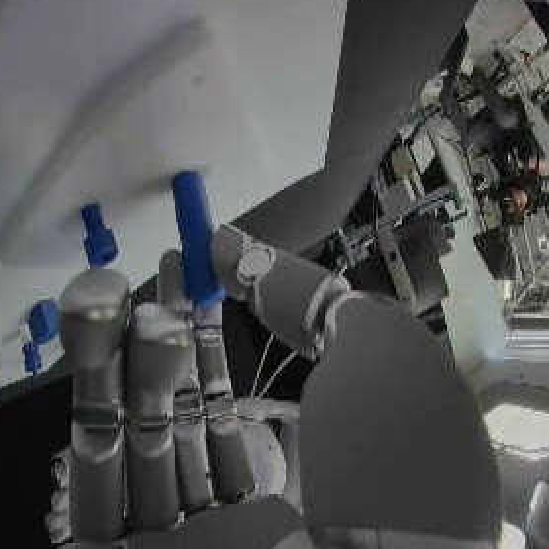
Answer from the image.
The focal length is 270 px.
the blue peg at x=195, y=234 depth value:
11.3 centimetres
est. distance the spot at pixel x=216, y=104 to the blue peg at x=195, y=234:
4.4 centimetres
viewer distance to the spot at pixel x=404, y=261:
122.6 centimetres
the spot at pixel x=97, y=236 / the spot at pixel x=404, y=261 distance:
134.0 centimetres
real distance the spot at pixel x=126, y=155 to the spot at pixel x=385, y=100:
16.4 centimetres
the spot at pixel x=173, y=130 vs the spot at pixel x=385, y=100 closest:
The spot at pixel x=173, y=130
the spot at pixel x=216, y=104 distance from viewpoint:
9.7 centimetres
